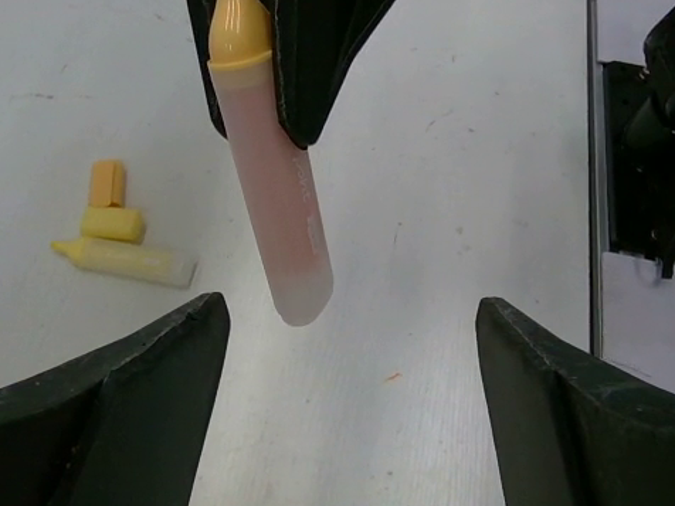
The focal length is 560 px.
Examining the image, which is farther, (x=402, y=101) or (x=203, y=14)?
(x=402, y=101)

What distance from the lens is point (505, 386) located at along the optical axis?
0.114m

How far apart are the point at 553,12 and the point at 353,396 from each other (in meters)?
0.430

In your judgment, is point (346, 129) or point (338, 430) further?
point (346, 129)

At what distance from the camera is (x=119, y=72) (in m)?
0.490

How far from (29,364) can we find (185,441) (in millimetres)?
317

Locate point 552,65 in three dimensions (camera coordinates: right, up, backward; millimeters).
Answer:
(204, 178, -514)

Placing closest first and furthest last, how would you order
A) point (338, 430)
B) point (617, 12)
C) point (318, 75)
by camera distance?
point (318, 75)
point (338, 430)
point (617, 12)

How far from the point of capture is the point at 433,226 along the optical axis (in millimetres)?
439

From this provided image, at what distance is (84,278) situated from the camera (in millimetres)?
411

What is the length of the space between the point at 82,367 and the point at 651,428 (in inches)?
3.40

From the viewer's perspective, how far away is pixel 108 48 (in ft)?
1.642

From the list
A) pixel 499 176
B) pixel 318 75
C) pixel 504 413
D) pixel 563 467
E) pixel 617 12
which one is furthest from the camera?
pixel 617 12

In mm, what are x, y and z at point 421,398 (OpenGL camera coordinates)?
(59, -101, -383)

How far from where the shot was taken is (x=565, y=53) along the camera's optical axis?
0.521 metres

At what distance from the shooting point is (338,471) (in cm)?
36.3

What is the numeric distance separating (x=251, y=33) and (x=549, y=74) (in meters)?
0.456

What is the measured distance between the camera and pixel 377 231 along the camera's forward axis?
436 mm

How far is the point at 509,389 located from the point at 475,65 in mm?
456

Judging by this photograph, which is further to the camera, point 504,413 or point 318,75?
point 318,75

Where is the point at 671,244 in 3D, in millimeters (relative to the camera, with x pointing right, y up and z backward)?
(266, 7, -426)

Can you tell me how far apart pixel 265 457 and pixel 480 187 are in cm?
26.4

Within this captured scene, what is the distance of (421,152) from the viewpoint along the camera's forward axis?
1.534ft
